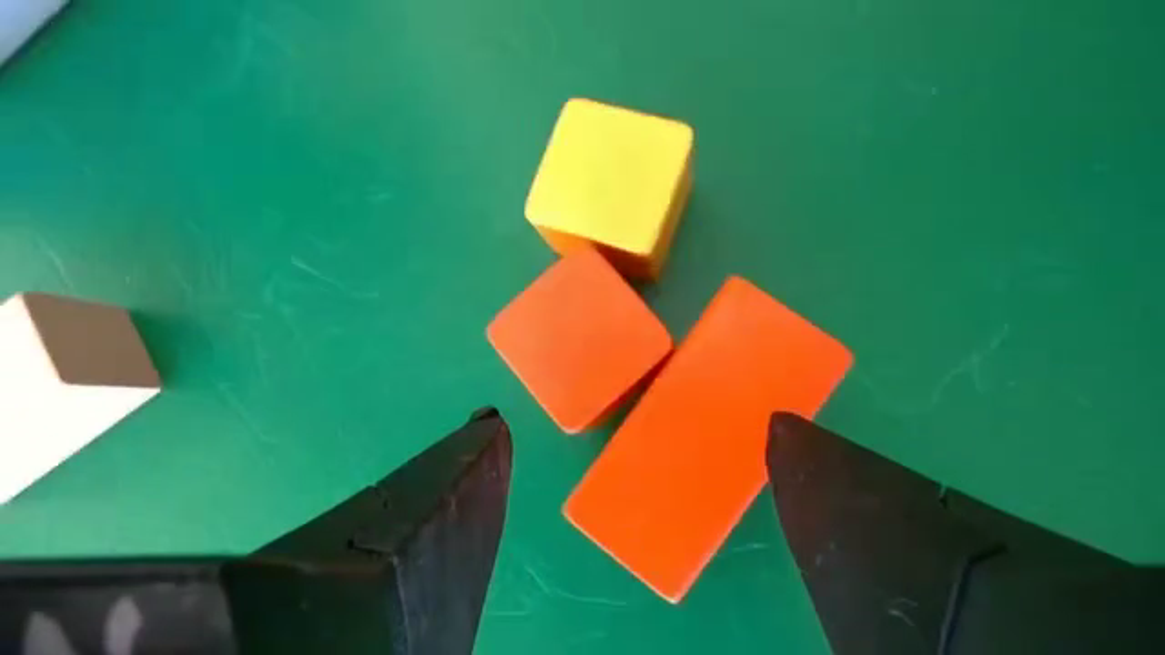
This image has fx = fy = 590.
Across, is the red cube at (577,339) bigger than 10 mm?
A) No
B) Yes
B)
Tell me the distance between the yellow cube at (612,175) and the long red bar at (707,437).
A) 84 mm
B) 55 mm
B)
